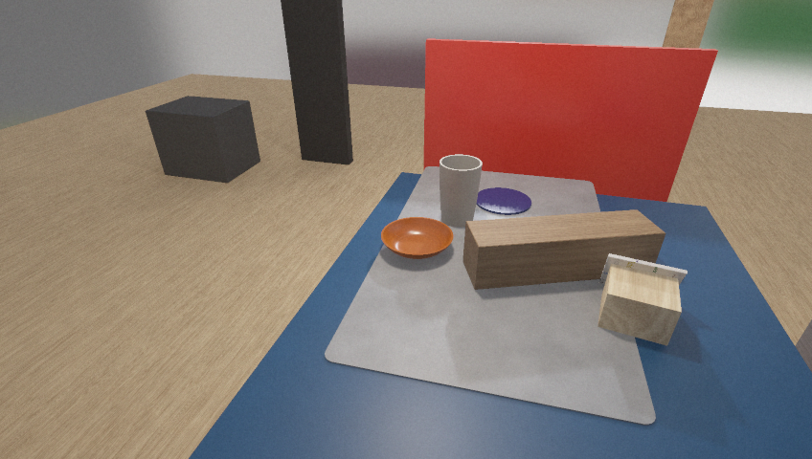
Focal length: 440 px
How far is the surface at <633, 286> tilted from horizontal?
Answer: 0°
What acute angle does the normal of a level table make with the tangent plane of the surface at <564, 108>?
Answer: 0°
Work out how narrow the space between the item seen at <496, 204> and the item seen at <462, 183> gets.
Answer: 33 millimetres
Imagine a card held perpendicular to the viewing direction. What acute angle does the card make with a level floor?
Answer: 59°
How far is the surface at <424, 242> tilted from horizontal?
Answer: 1°
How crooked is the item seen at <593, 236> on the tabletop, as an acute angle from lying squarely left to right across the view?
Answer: 7°
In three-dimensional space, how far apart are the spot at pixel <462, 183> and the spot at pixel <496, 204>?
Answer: 134 millimetres
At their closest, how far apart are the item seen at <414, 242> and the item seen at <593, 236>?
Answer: 21 millimetres
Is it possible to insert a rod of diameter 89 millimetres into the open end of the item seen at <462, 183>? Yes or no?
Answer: no
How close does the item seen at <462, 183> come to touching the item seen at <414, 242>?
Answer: 31 millimetres
